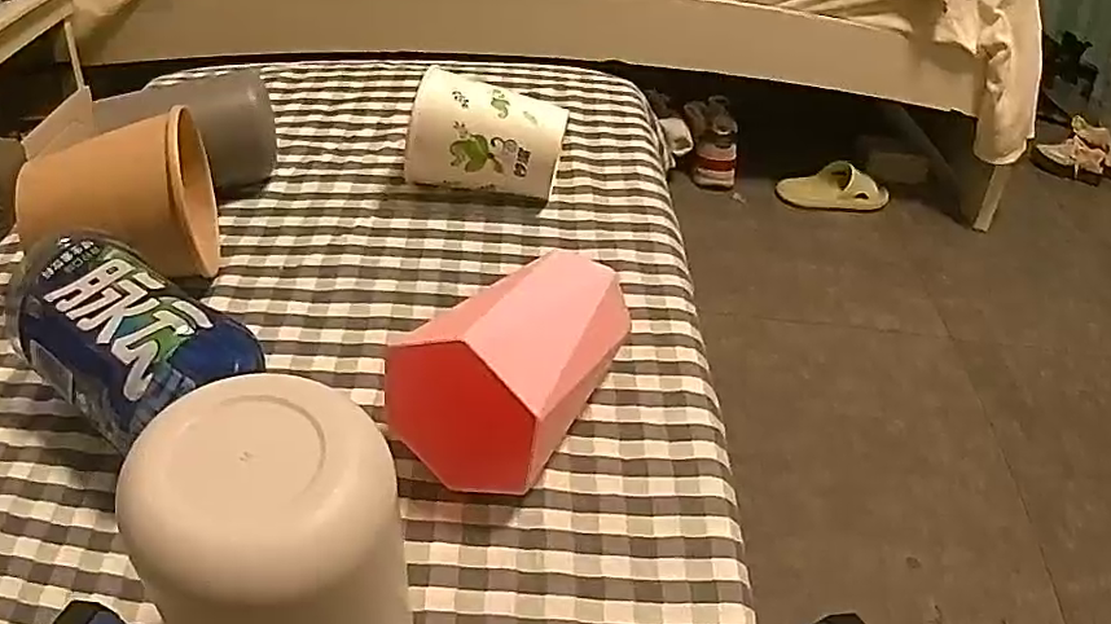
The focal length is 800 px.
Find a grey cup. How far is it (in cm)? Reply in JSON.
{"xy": [229, 128], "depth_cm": 41.2}
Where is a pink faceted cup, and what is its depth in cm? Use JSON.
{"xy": [514, 368], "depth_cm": 25.6}
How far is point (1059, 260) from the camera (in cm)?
131.7
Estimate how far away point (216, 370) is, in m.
0.26
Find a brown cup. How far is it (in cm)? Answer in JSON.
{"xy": [126, 193], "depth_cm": 32.8}
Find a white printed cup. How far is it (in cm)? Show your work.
Pixel: (488, 135)
Endpoints: (409, 123), (561, 150)
Size in pixels = √((561 − 409)² + (150 − 123)²) = 154 px
Actual size ≈ 8.0 cm
Depth = focal length × actual size / size in pixels = 800 × 8.0 / 154 = 41.6 cm
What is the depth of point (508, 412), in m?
0.26
